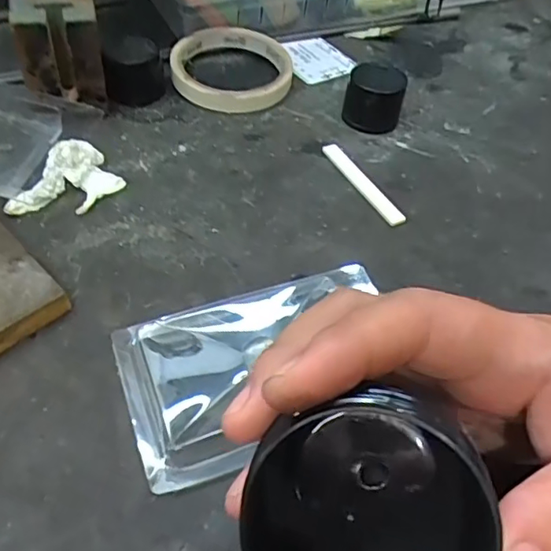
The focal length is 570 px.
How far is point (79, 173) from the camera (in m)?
0.332
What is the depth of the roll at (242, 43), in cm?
43.4
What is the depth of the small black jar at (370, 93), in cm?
40.2
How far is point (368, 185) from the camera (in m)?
0.361
